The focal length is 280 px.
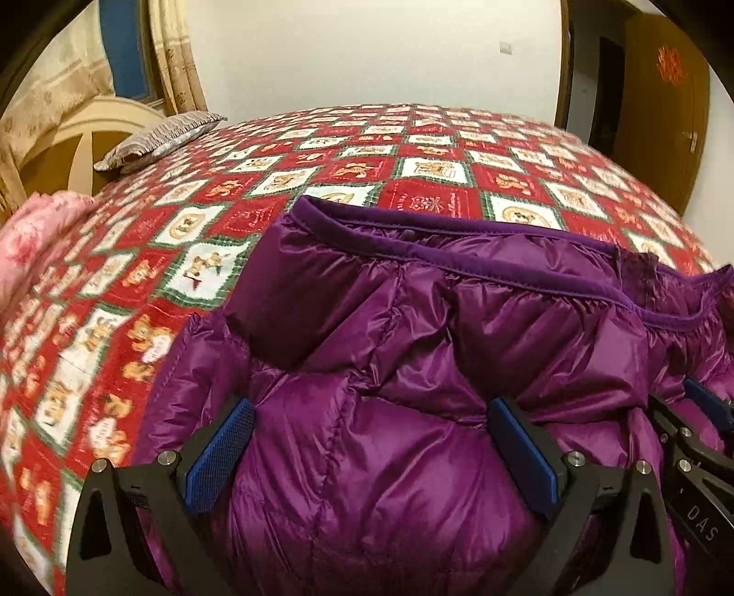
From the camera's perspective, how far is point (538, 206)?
0.819 ft

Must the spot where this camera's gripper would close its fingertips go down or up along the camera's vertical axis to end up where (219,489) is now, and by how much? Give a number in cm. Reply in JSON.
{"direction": "down", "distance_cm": 1.8}

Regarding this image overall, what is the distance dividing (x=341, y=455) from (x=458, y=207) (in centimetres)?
23.1

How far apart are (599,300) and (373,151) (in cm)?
37.9

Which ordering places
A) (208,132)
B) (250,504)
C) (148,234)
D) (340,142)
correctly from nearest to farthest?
(250,504), (148,234), (340,142), (208,132)

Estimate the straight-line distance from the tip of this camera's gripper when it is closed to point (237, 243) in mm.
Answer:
192

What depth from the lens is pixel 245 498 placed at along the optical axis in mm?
71

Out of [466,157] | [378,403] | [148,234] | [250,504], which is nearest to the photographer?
[250,504]

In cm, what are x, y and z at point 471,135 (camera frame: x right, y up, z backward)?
(21.3, 37.8, -47.2)

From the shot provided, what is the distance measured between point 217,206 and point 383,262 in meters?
0.307

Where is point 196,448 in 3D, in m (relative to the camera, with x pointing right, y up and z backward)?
(-0.052, -0.039, -0.066)

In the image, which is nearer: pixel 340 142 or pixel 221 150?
pixel 340 142

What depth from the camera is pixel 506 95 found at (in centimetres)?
132.7

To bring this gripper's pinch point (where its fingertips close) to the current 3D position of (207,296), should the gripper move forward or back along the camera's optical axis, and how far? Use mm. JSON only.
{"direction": "forward", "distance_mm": 63}

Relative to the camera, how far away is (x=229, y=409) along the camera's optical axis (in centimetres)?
8.7

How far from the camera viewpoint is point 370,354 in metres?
0.098

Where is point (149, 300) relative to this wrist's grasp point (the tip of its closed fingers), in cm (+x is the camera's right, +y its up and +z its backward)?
(-19.5, 4.9, -6.4)

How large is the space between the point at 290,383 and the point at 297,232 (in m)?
0.058

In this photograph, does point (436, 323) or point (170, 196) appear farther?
point (170, 196)

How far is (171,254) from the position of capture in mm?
241

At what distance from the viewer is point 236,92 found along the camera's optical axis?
4.521 feet

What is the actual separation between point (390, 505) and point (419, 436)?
26 millimetres

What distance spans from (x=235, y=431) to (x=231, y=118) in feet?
7.568

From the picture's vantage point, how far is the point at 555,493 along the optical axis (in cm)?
5.0

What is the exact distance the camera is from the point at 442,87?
1.368m

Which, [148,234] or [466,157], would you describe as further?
[466,157]

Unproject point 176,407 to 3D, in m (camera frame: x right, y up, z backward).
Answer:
(-0.075, -0.035, -0.087)
